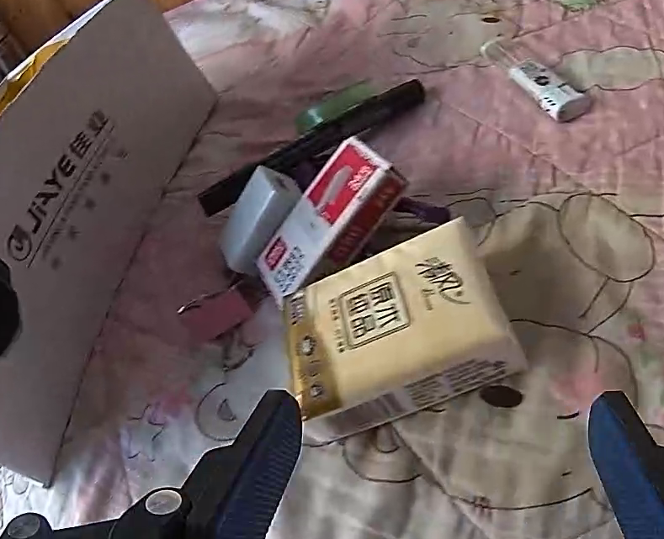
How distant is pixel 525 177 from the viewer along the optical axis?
0.184 meters

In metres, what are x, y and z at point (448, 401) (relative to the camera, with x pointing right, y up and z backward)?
(0.034, -0.040, -0.149)

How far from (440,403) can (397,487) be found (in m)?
0.028

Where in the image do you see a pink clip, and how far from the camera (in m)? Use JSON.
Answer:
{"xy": [218, 318], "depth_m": 0.210}

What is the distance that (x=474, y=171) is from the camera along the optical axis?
0.199m

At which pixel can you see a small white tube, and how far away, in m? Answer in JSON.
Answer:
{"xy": [542, 82], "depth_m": 0.202}

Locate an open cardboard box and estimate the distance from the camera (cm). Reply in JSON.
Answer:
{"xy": [82, 232], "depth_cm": 24.7}

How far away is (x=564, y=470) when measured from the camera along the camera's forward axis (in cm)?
12.1

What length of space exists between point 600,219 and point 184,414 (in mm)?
173

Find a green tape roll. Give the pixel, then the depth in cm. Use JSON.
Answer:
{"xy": [336, 108], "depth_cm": 25.4}

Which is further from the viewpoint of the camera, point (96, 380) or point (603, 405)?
point (96, 380)

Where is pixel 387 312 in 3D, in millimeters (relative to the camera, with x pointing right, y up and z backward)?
(16, -12, -148)

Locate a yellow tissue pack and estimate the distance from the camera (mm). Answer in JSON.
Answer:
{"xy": [403, 333], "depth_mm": 142}

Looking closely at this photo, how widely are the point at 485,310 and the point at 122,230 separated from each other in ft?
0.700

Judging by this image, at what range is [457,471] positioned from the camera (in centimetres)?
13.6

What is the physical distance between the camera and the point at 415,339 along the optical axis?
13.9 centimetres

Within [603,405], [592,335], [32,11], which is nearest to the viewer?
[603,405]

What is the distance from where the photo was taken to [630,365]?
12.6 centimetres

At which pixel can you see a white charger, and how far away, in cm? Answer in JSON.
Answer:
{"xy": [260, 215], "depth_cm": 20.4}

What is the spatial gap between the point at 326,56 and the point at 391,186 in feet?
0.563

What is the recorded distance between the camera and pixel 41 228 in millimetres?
224

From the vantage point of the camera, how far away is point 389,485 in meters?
0.144

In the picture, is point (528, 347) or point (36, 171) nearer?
point (528, 347)
